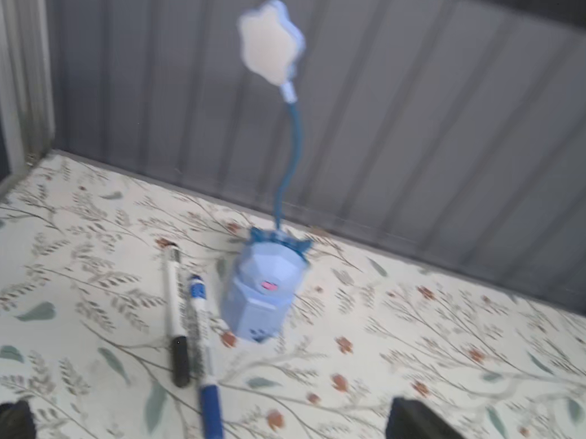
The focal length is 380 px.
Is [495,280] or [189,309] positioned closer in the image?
[189,309]

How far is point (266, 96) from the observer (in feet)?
1.421

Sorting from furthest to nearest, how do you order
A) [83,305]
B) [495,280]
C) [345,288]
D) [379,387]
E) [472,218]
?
[495,280]
[472,218]
[345,288]
[379,387]
[83,305]

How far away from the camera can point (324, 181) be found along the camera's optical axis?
0.498 metres

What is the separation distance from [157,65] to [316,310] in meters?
0.308

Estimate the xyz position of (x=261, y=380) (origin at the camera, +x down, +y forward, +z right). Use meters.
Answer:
(0.129, 0.333, -0.030)

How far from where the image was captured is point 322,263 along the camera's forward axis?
0.466m

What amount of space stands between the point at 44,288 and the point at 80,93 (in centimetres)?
24.2

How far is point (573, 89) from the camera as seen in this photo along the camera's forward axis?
42.5 cm

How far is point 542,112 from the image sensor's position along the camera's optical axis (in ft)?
1.442

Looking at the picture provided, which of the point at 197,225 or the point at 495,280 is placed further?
the point at 495,280

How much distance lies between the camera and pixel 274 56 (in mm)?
258

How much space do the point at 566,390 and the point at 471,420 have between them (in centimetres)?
13.2

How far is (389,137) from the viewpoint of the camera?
0.459m

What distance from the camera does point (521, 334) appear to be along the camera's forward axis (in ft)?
1.615

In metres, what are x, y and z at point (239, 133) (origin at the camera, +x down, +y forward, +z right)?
(-0.099, 0.461, -0.068)

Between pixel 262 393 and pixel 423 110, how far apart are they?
1.029 feet

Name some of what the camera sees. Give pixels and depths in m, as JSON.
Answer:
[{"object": "marker pens", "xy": [205, 354], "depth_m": 0.312}]
